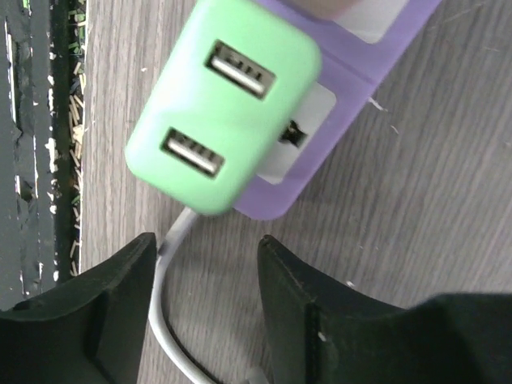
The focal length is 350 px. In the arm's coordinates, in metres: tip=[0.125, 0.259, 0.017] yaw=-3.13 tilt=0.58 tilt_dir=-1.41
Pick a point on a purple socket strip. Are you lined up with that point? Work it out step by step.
Purple socket strip: at (364, 40)
Where the gripper would land: (206, 233)
Error right in the image: about 0.048 m
Error up in the image: about 0.075 m
Image right, in the arm's axes = (cos(yaw), sin(yaw)) = (cos(-3.13), sin(-3.13)) = (-1.000, -0.012)
Image up, in the arm's axes = (-sin(yaw), cos(yaw)) = (0.012, -1.000)
Move = error right * image right + error up * image up = 0.048 * (-1.000, -0.012) + 0.075 * (0.012, -1.000) = (-0.047, -0.076) m
Target = tip + move = (0.125, 0.259) + (-0.047, -0.076) = (0.078, 0.183) m
Length of the move = sqrt((-0.047)^2 + (-0.076)^2) = 0.089 m
Lined up (within 0.02 m)? 0.089 >= 0.02, so no
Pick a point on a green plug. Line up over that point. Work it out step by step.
Green plug: at (240, 73)
Where the gripper would land: (206, 233)
Error right in the image: about 0.014 m
Error up in the image: about 0.065 m
Image right, in the arm's axes = (cos(yaw), sin(yaw)) = (cos(-3.13), sin(-3.13)) = (-1.000, -0.012)
Image up, in the arm's axes = (-sin(yaw), cos(yaw)) = (0.012, -1.000)
Move = error right * image right + error up * image up = 0.014 * (-1.000, -0.012) + 0.065 * (0.012, -1.000) = (-0.013, -0.065) m
Target = tip + move = (0.125, 0.259) + (-0.013, -0.065) = (0.112, 0.194) m
Length of the move = sqrt((-0.013)^2 + (-0.065)^2) = 0.066 m
Lined up to begin with (within 0.02 m)? 0.066 >= 0.02, so no
